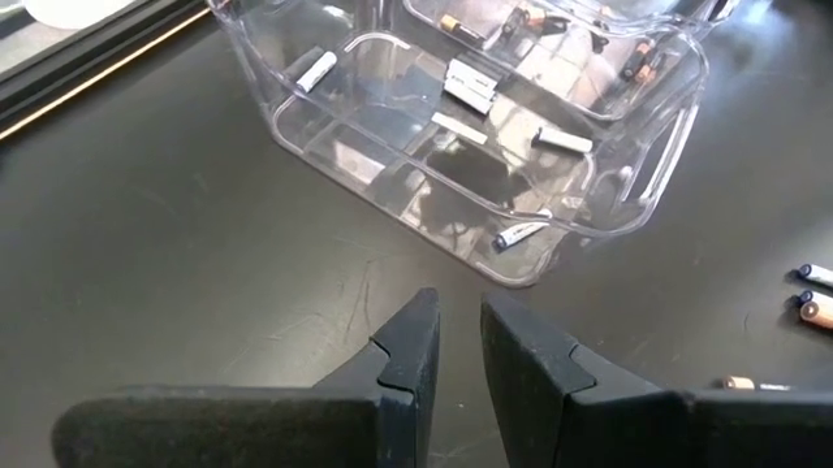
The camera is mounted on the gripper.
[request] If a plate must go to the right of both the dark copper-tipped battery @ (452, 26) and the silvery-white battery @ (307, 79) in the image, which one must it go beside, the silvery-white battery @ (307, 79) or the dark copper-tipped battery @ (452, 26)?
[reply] The dark copper-tipped battery
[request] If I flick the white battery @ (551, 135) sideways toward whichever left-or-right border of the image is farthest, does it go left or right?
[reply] Left
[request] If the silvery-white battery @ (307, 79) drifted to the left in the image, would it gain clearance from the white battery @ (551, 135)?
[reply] Yes
